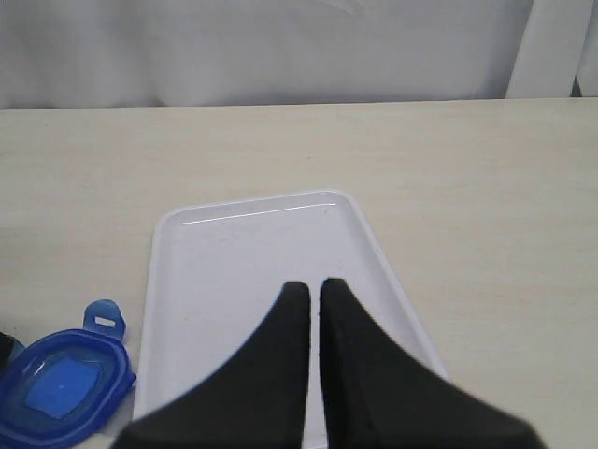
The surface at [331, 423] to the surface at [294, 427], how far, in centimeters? 4.3 cm.
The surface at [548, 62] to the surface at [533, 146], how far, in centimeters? 16.9 cm.
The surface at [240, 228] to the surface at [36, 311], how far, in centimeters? 18.2 cm.
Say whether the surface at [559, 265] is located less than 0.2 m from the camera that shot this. No.
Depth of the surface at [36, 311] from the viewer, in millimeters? 369 mm.
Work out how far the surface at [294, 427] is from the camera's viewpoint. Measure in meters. 0.055 m.
